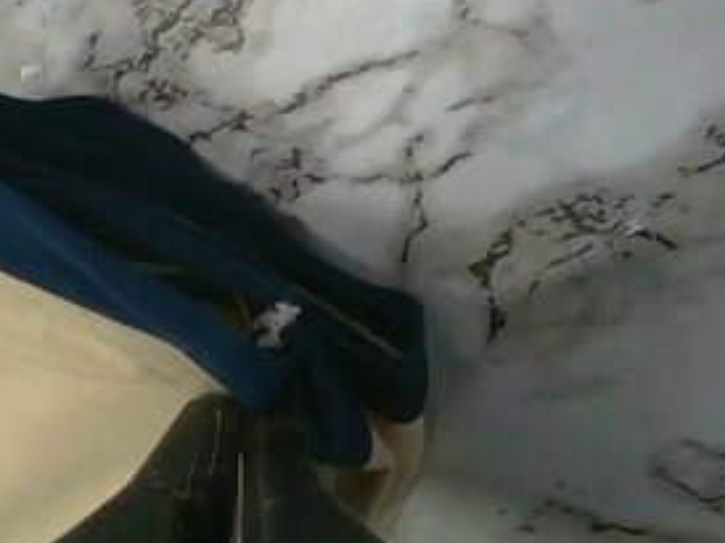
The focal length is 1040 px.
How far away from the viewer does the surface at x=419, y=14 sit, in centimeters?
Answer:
11.8 centimeters from the camera.
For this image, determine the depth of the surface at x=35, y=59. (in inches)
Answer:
About 5.8 inches.
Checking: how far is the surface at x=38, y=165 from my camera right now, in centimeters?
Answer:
I'd say 13.6 centimeters.
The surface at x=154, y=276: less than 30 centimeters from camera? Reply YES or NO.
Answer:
YES
